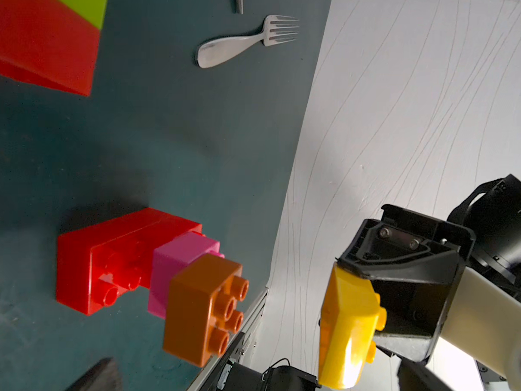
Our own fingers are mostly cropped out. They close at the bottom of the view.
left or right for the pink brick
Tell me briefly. From what I can see, left.
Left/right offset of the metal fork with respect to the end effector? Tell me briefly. 1.0 inches to the right, more or less.
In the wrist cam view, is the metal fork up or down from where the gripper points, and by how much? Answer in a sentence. Jog 4.5 inches up.
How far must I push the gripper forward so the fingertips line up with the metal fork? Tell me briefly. Close to 13.1 inches.
